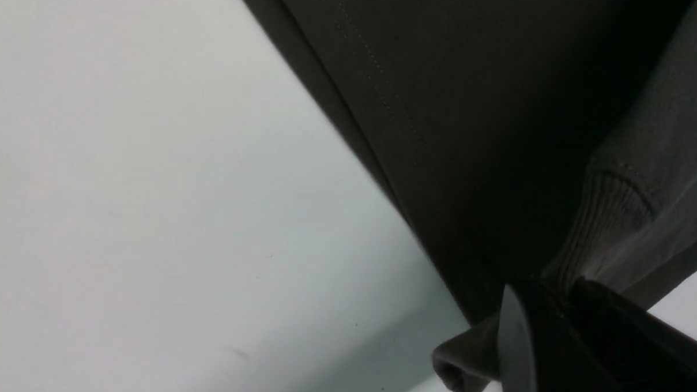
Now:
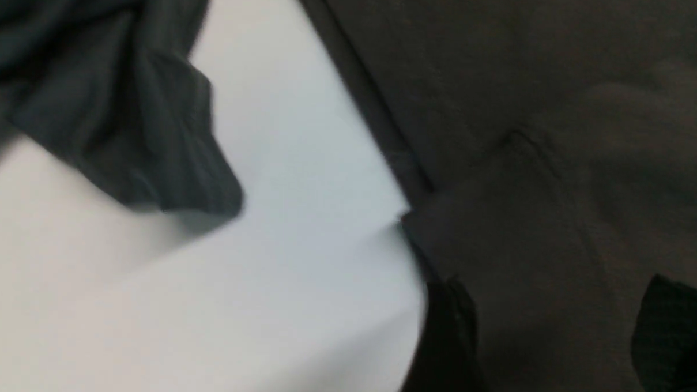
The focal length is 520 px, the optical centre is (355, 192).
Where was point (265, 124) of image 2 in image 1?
out of view
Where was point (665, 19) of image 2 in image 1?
out of view
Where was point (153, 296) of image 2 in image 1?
out of view
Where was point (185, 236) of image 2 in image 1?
out of view
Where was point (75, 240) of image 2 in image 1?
out of view
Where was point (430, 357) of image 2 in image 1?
on the gripper
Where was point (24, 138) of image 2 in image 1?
out of view
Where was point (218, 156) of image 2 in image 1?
out of view
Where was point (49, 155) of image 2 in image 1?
out of view
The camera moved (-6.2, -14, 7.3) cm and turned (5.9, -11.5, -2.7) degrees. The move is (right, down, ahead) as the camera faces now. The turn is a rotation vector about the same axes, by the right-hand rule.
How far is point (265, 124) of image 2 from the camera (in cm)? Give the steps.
Same point in image 1: out of view, so can't triangulate
Depth ≈ 19.5 cm
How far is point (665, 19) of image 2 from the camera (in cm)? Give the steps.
Same point in image 1: out of view, so can't triangulate
Depth ≈ 17.9 cm
